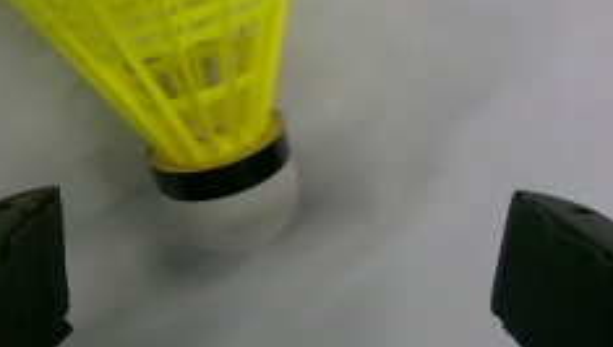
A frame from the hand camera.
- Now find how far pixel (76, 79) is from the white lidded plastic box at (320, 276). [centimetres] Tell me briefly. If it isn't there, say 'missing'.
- missing
- Tell me the distance between pixel (455, 35) and pixel (324, 296). [centimetres] Use a full sentence.
- The segment joining pixel (455, 35) and pixel (324, 296) has a length of 6.9 cm.
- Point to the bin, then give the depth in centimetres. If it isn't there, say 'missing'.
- missing
- Roughly how far is the shuttlecock at (199, 19) from pixel (82, 19) in the actual scene (centimetres)? Use a full sentence. If it isn't there, say 'missing'.
- The straight-line distance between the shuttlecock at (199, 19) and pixel (82, 19) is 1.8 cm.
